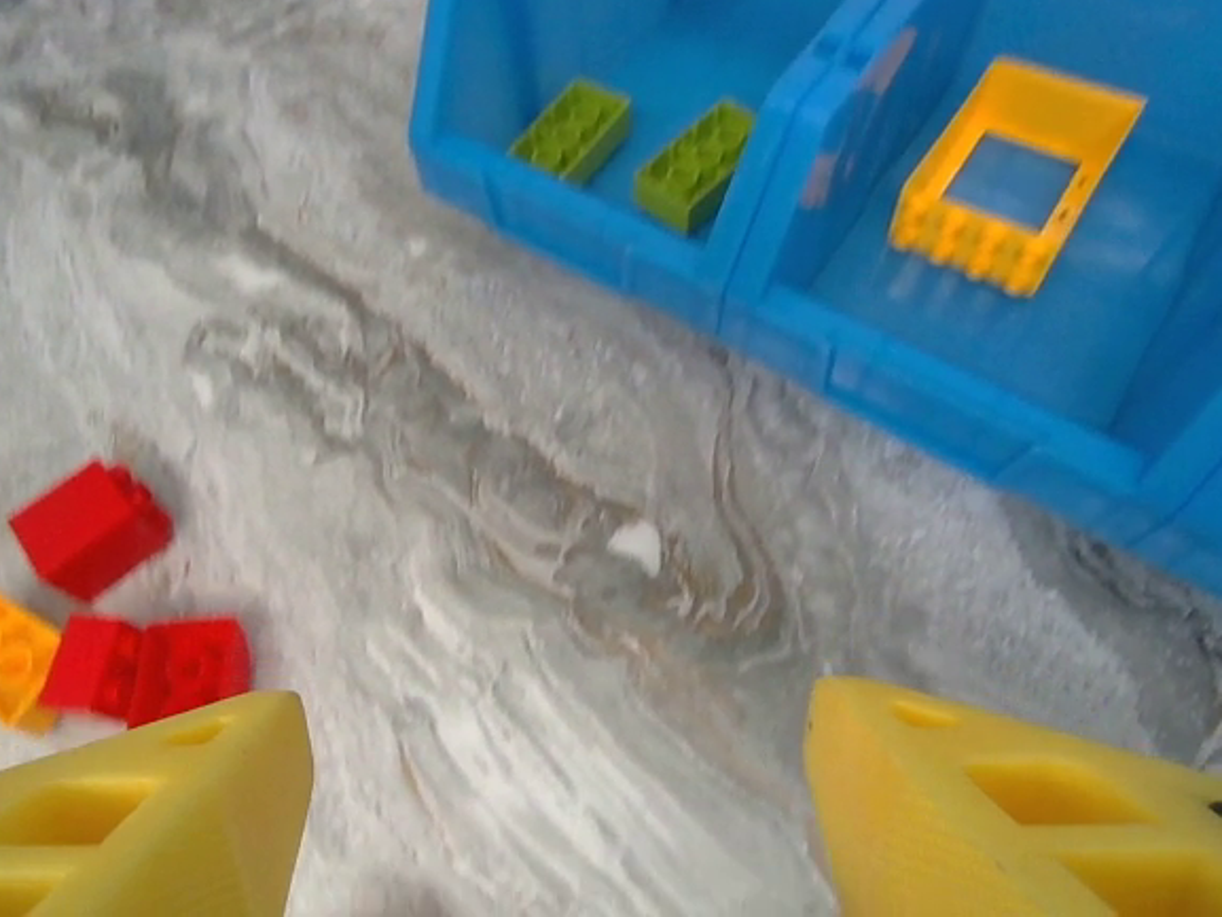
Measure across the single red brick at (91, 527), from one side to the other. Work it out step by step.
Real size ≈ 4.2 cm
Edge pixels: (60, 484), (125, 575)
Size in pixels = sqrt((125 - 60)^2 + (575 - 484)^2) = 112 px
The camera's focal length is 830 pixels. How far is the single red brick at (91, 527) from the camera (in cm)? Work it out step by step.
Depth = focal length * real size / size in pixels = 830 * 4.2 / 112 = 31.1 cm
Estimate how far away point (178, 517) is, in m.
0.33
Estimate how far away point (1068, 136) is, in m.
0.37
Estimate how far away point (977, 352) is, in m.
0.33
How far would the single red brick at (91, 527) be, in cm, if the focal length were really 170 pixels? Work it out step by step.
Depth = focal length * real size / size in pixels = 170 * 4.2 / 112 = 6.4 cm
